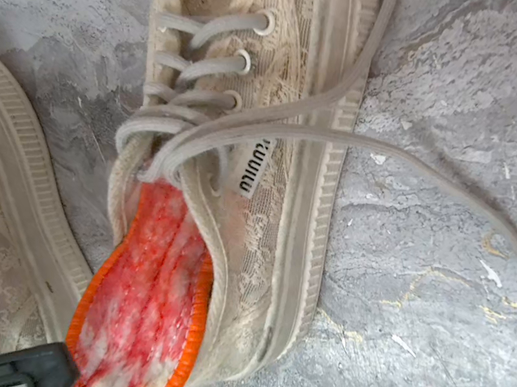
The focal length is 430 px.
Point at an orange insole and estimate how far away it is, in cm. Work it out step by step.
Location: (138, 320)
Endpoints: (92, 281), (202, 336)
Apparent span = sqrt((202 - 92)**2 + (336 - 281)**2) = 123 px
Physical span ~ 5.3 cm
Distance = focal length * physical span / apparent span = 430 * 5.3 / 123 = 18.5 cm
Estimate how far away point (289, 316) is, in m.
0.207
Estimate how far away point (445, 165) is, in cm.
19.3
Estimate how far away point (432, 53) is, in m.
0.187
